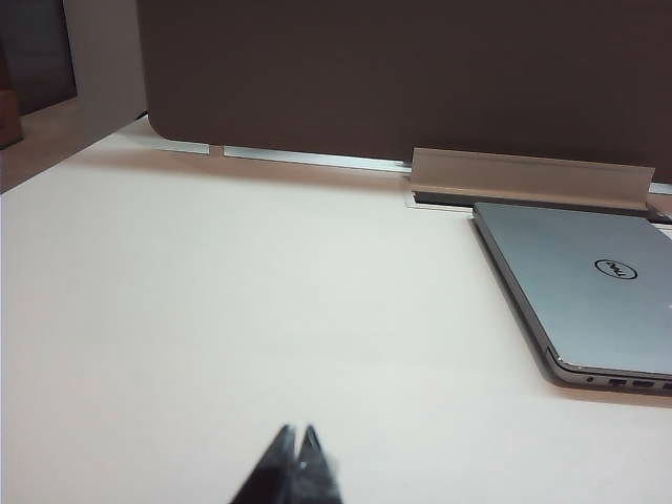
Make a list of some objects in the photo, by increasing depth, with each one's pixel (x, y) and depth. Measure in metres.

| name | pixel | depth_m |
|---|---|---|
| silver laptop | [593, 290] | 0.453 |
| dark desk divider panel | [587, 80] | 0.718 |

